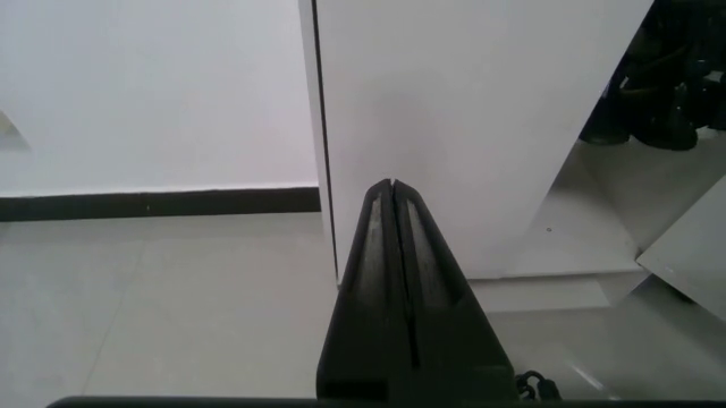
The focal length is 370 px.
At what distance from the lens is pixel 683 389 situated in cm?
47.3

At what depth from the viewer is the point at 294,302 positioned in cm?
53.3

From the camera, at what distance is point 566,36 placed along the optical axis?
0.22 meters

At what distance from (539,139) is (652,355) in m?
0.43

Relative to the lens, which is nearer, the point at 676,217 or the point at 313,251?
the point at 676,217

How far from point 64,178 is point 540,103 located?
0.65 meters

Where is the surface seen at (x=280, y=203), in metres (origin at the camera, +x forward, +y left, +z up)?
(0.602, 0.129, 0.009)

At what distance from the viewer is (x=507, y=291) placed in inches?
21.08

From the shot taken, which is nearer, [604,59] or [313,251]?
[604,59]

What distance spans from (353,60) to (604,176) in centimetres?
45.4

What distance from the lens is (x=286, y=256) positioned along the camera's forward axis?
1.887ft

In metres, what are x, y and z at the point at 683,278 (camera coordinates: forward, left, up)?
(0.406, -0.366, -0.078)

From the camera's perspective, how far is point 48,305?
1.736 ft

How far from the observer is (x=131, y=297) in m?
0.54

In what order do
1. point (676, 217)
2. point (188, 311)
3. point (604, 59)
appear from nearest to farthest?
point (604, 59) < point (676, 217) < point (188, 311)

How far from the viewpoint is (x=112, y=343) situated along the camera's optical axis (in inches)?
19.57

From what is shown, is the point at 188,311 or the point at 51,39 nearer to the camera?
the point at 51,39

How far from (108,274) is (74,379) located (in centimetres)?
14.8

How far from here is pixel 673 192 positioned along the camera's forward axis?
40.2 centimetres

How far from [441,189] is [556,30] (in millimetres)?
141

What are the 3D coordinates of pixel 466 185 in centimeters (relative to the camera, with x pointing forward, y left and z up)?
(30.9, -9.0, 2.0)

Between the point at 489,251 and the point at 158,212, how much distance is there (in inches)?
20.20

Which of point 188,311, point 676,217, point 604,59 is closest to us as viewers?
point 604,59
